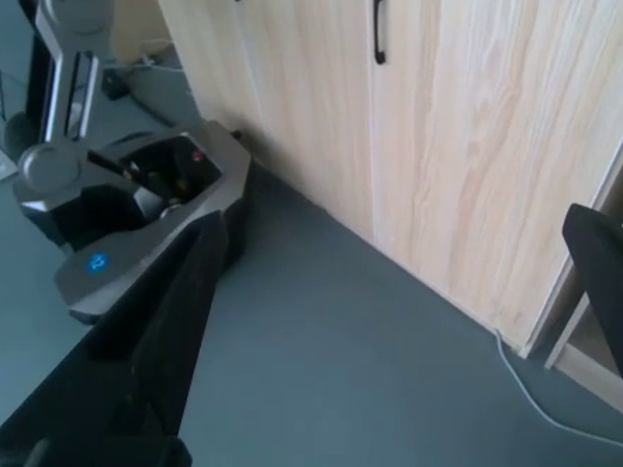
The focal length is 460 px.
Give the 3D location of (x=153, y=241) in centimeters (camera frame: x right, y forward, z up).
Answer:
(-32.2, 99.1, -1.9)

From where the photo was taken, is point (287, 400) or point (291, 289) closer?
point (287, 400)

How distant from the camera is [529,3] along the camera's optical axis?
0.54m

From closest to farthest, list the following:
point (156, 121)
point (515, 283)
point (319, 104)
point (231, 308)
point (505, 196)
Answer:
1. point (505, 196)
2. point (515, 283)
3. point (319, 104)
4. point (231, 308)
5. point (156, 121)

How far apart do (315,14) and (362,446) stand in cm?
82.1

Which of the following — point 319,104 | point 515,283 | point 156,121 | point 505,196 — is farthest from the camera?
point 156,121

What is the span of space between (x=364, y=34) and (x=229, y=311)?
0.69 m

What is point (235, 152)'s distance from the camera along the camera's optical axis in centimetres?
115.7

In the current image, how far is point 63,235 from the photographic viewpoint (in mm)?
1084

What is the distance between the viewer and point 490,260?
86.2 centimetres

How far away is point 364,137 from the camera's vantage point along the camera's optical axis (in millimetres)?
919

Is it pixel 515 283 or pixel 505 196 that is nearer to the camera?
pixel 505 196

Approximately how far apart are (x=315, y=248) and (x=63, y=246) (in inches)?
23.56

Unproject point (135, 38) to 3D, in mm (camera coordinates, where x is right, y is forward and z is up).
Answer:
(-603, 1677, 674)

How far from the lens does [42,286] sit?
1.18m

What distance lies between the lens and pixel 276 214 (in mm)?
1302

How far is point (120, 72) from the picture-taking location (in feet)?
5.57

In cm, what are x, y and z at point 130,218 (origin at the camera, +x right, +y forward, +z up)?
(-41.2, 110.5, 3.1)

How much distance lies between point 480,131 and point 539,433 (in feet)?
2.07

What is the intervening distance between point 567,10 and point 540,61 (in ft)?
0.22

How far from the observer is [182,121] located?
151.4cm

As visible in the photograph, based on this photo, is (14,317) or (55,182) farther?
(14,317)

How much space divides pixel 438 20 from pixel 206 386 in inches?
33.16
